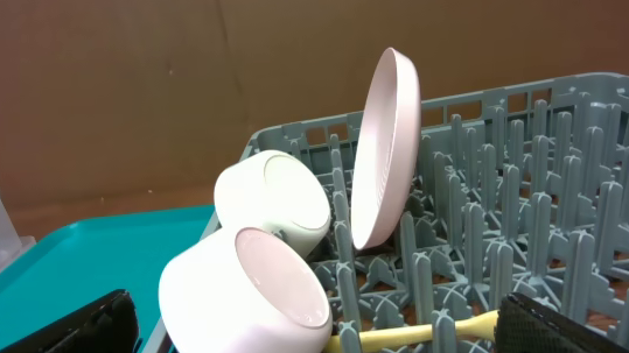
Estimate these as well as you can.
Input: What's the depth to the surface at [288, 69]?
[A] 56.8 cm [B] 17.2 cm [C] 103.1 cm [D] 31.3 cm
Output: A
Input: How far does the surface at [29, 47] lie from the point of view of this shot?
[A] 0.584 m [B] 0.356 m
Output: A
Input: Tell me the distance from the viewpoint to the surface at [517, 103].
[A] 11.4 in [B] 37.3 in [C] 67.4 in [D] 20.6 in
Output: D
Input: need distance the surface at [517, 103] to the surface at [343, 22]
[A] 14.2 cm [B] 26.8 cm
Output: B
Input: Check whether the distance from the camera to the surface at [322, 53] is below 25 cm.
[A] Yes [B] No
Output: B
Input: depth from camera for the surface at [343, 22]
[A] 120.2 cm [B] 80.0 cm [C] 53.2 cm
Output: C
